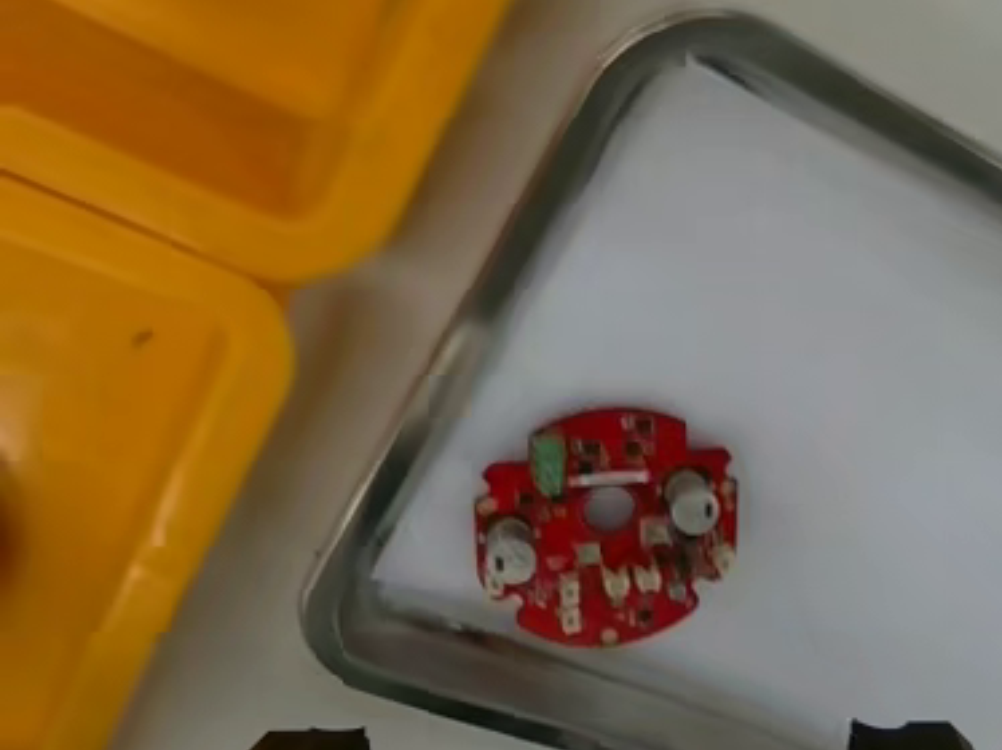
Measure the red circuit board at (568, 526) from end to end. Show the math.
True size: about 9.2 cm
Opposite edges: (475, 526), (735, 526)
Size in the image = 735 - 475 = 260 px
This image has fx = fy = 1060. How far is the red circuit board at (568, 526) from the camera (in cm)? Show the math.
Depth = focal length * true size / size in the image = 1060 * 9.2 / 260 = 37.5 cm
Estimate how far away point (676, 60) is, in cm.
31.0
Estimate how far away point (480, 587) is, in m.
0.37
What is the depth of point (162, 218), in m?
0.24
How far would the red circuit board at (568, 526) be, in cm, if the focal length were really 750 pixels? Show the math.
Depth = focal length * true size / size in the image = 750 * 9.2 / 260 = 26.5 cm
